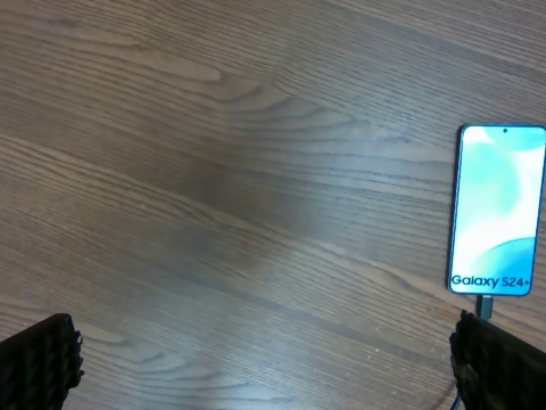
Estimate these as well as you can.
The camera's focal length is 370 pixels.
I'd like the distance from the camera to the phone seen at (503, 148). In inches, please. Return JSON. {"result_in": 12.9}
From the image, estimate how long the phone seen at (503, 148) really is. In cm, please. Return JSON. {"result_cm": 15.5}
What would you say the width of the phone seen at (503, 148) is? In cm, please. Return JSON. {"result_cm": 7.5}
